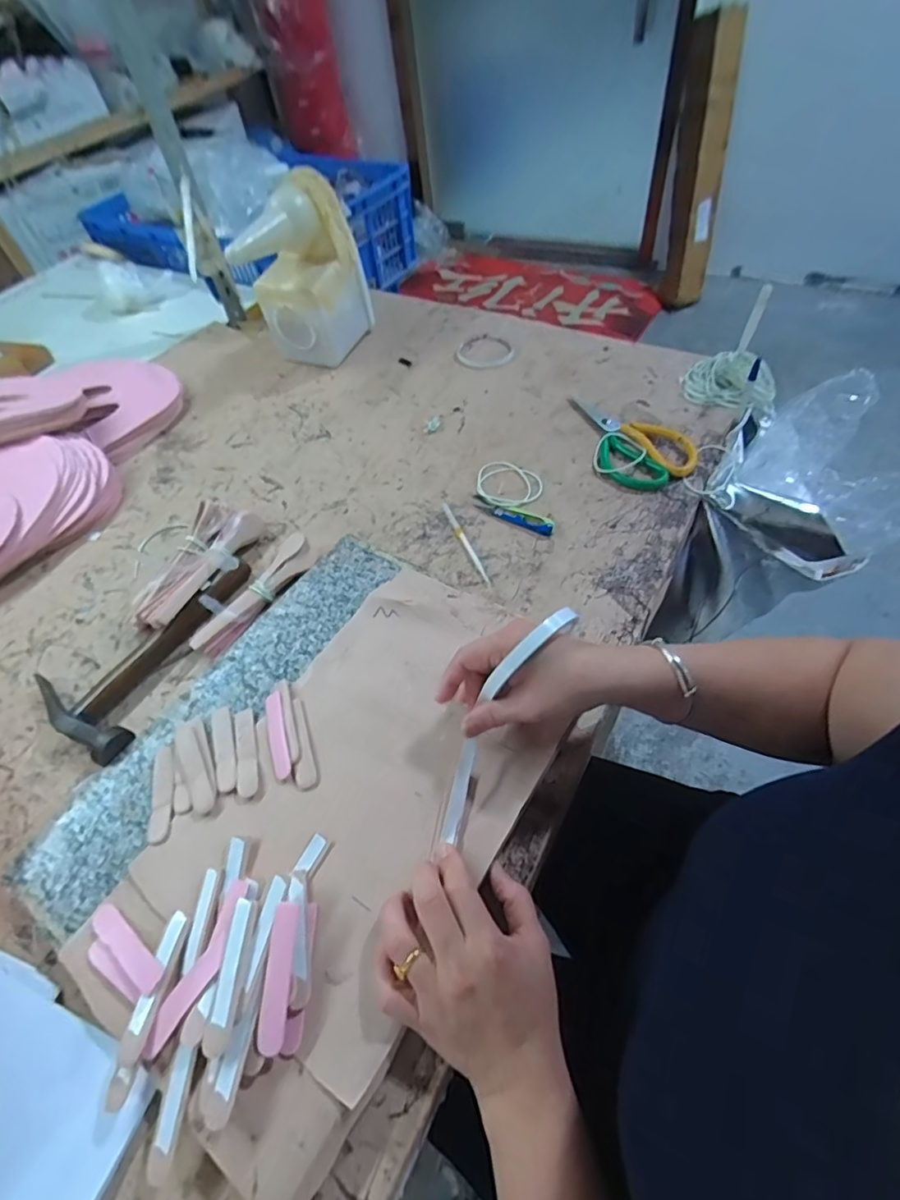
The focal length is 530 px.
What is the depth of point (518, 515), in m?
0.58
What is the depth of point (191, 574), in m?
0.54
